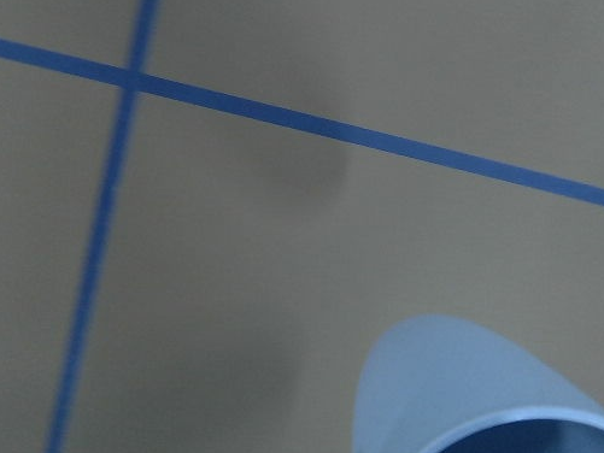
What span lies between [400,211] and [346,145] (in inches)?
2.02

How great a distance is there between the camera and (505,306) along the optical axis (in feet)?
1.139

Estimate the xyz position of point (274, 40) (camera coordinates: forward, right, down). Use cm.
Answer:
(31.0, -1.5, -10.4)

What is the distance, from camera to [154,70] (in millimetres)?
313

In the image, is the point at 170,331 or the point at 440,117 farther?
the point at 170,331

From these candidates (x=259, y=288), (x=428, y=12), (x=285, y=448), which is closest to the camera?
(x=428, y=12)

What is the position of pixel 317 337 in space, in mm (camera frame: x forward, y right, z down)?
(350, 10, 69)

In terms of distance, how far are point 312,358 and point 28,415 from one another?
0.594 ft

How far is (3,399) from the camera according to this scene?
357 millimetres

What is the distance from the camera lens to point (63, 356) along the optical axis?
1.149 feet

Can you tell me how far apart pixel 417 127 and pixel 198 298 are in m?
0.166

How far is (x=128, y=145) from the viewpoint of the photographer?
322mm

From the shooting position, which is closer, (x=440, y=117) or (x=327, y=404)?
(x=440, y=117)

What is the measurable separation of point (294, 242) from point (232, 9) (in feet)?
0.449

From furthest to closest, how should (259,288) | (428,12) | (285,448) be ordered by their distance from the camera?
(285,448) > (259,288) > (428,12)

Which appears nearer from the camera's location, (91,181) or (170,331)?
(91,181)

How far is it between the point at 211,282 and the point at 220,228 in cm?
3.4

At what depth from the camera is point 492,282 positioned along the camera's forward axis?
0.343 meters

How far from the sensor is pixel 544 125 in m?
0.322

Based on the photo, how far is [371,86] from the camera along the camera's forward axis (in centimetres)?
31.6

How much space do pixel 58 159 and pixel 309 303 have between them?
0.551 ft

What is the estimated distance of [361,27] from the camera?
1.012 feet

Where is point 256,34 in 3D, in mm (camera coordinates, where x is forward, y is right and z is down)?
(309, -25, -107)
